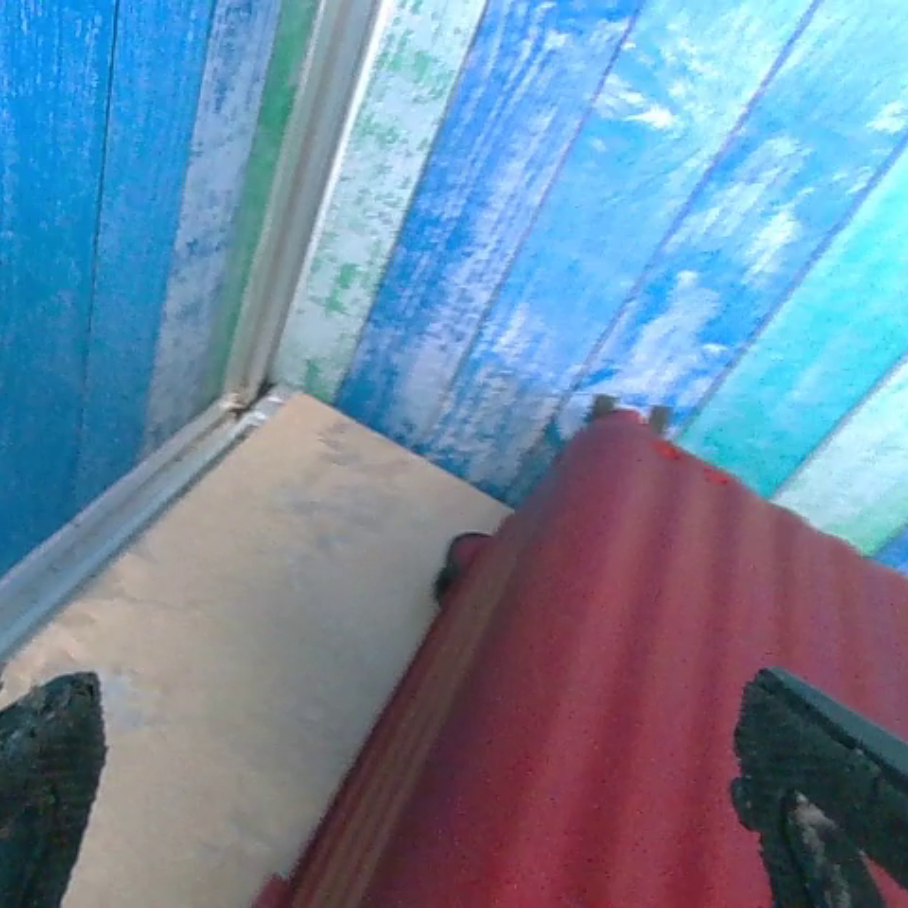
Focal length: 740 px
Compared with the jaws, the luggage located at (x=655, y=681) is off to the right.
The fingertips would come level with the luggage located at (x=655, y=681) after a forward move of 127mm.
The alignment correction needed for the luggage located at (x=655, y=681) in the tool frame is 85mm to the right and 118mm down.
